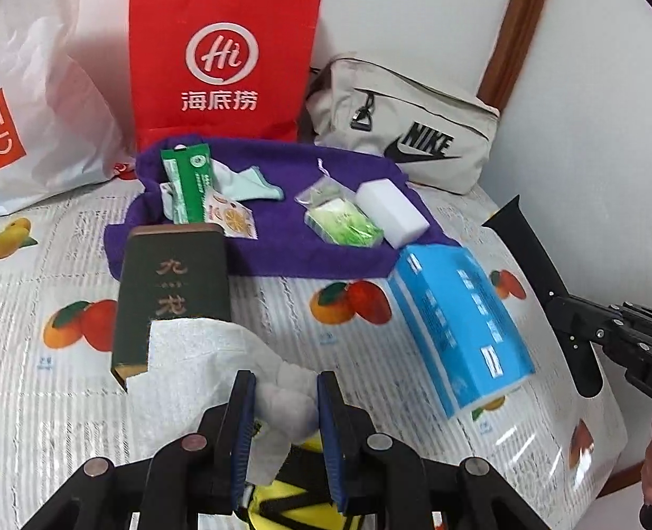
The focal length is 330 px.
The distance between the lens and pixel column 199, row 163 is 330 millimetres.
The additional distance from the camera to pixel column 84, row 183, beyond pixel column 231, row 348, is 192 millimetres.
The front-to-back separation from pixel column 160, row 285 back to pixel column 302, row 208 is 188 millimetres.
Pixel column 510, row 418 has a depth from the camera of 265 millimetres.
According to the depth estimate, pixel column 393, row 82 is 435 millimetres from the camera.
